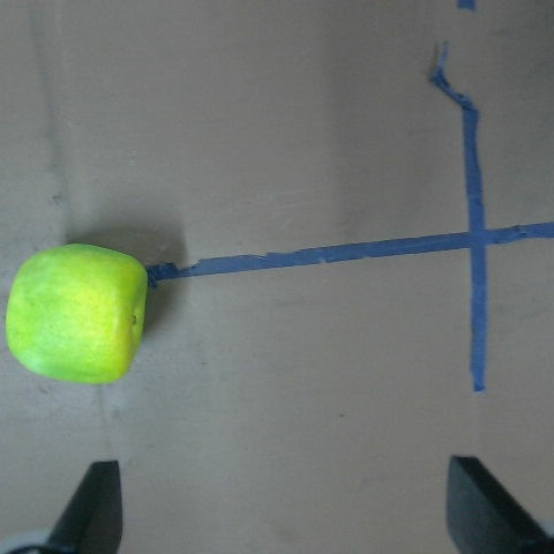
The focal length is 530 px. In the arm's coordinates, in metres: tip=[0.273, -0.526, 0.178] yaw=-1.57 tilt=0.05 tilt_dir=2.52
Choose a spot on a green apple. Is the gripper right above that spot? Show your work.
Green apple: pixel (79, 294)
Where the gripper would land: (268, 329)
Offset right in the picture ≈ -0.097 m
Offset up in the picture ≈ 0.036 m
Picture right, in the arm's axes = (cos(yaw), sin(yaw)) = (cos(-1.57), sin(-1.57)) = (0.001, -1.000)
Picture up, in the arm's axes = (-sin(yaw), cos(yaw)) = (1.000, 0.001)
Move = offset right × picture right + offset up × picture up = -0.097 × (0.001, -1.000) + 0.036 × (1.000, 0.001) = (0.036, 0.097) m
New position = tip + move = (0.273, -0.526) + (0.036, 0.097) = (0.309, -0.429) m
Length of the move = √(0.036² + 0.097²) = 0.103 m
Lined up (within 0.02 m)? 0.103 ≥ 0.02, so no
